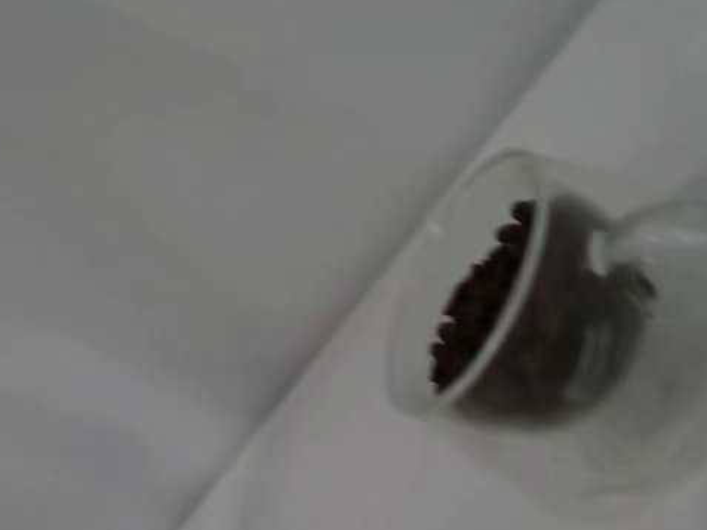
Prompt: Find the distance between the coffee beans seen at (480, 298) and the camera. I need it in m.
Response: 0.280 m.

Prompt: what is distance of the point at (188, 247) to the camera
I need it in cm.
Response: 59.4 cm.

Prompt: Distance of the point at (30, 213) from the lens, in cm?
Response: 57.9 cm.

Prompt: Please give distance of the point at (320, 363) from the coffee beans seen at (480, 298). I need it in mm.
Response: 359 mm.

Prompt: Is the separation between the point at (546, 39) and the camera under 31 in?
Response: Yes.

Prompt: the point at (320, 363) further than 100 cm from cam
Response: No.

